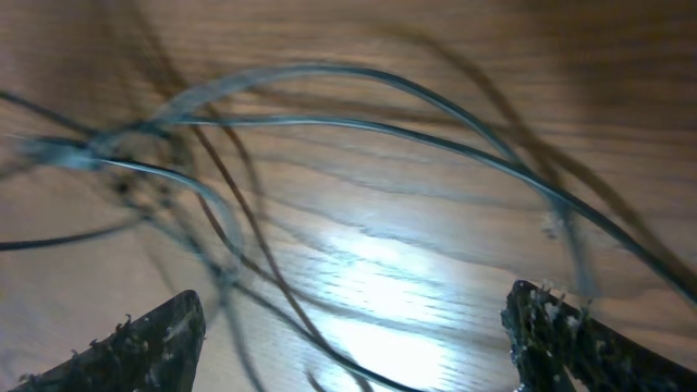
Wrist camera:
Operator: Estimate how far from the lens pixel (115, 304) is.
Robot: 288 mm
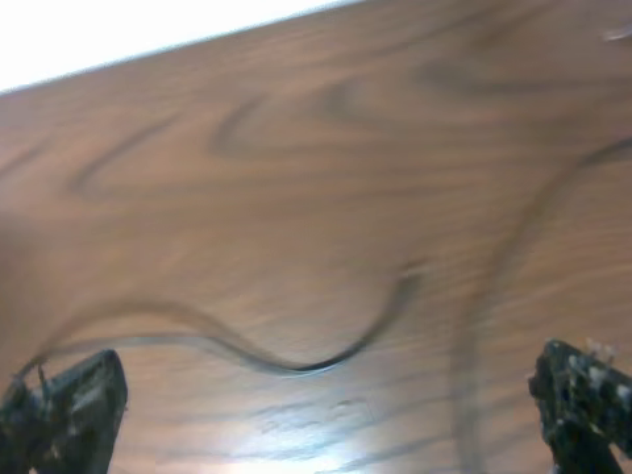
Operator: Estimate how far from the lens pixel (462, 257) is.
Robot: 295 mm
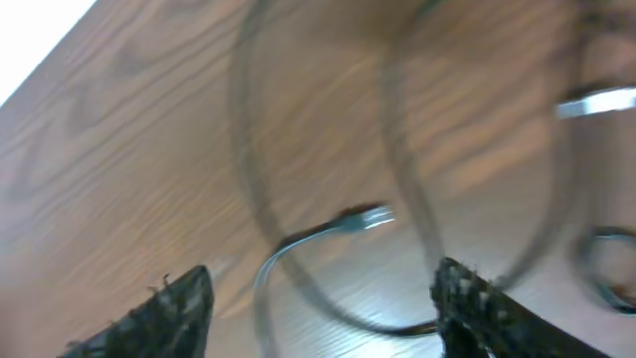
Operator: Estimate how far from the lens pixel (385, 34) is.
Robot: 245 mm
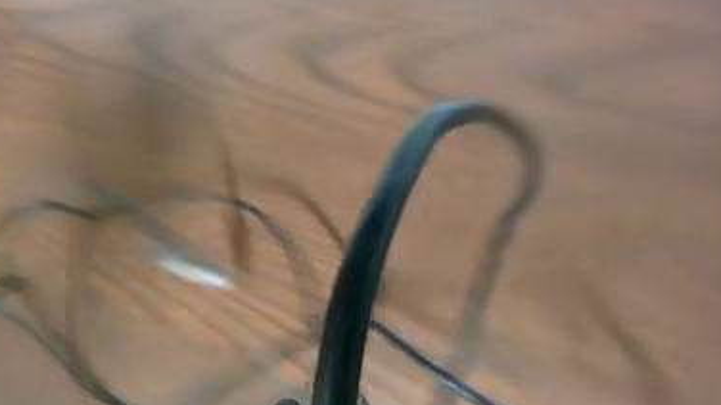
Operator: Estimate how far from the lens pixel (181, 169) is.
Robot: 528 mm
